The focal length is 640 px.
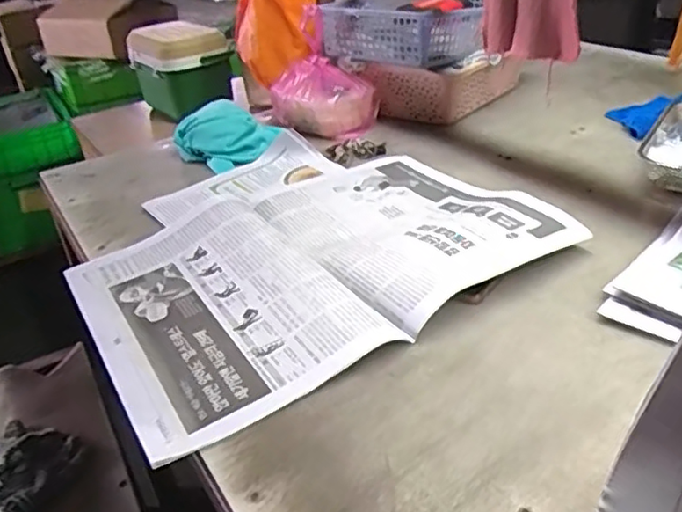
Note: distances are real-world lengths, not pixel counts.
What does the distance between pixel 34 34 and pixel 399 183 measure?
210.9 centimetres

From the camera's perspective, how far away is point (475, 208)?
0.81 meters

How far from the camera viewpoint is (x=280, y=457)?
530mm

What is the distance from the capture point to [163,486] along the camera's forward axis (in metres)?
1.58

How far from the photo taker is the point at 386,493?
482 millimetres

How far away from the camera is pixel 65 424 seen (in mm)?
1209

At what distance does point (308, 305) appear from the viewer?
2.238ft

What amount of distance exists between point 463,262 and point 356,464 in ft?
0.90

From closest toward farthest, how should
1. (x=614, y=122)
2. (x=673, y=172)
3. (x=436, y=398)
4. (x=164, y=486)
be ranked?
1. (x=436, y=398)
2. (x=673, y=172)
3. (x=614, y=122)
4. (x=164, y=486)

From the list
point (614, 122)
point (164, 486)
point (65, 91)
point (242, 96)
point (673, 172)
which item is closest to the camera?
point (673, 172)

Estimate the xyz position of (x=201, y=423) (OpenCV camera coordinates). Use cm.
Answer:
(-12.4, 15.0, 57.8)

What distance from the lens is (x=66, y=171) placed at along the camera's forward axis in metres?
1.13

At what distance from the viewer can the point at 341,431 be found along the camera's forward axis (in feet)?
1.79

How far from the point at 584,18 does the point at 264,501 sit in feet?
7.95

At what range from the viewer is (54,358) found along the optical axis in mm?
1292

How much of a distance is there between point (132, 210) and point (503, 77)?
0.76 meters

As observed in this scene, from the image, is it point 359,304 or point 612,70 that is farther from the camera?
point 612,70

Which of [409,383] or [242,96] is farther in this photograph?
[242,96]

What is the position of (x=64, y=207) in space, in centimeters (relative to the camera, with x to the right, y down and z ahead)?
(-43.0, -7.6, 101.6)

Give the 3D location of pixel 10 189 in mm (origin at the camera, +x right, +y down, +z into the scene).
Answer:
(-1182, -237, 2340)

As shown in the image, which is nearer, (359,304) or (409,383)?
(409,383)

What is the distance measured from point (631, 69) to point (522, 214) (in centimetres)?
76.8

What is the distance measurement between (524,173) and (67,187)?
2.384 feet
